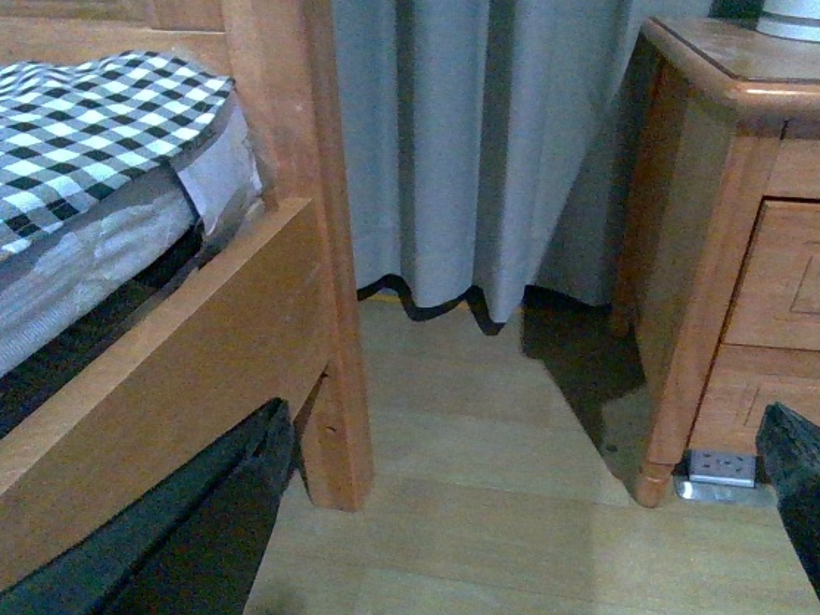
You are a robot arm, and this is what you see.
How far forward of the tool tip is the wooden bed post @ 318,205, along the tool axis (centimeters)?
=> 37.2 cm or so.
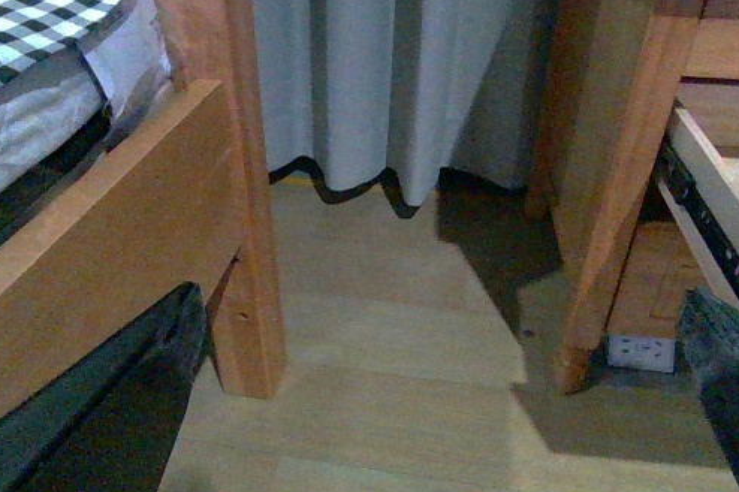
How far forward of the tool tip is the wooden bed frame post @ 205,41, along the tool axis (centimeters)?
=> 36.7 cm or so.
